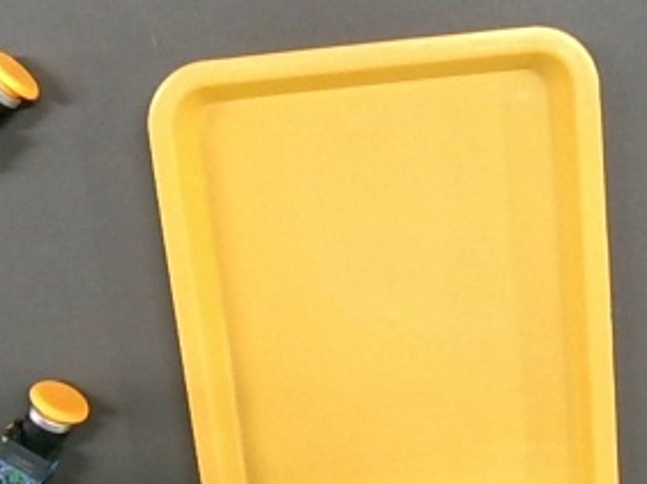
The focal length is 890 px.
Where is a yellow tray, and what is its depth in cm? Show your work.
Location: (383, 303)
Edge pixels: (178, 327), (609, 286)
Size in the image = √((609 - 178)² + (327 - 286)²) = 433 px
Physical size ≈ 26.3 cm
Depth = focal length × physical size / size in the image = 890 × 26.3 / 433 = 54.1 cm
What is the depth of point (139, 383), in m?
0.589
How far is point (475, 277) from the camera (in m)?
0.566
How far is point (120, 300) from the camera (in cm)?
57.8
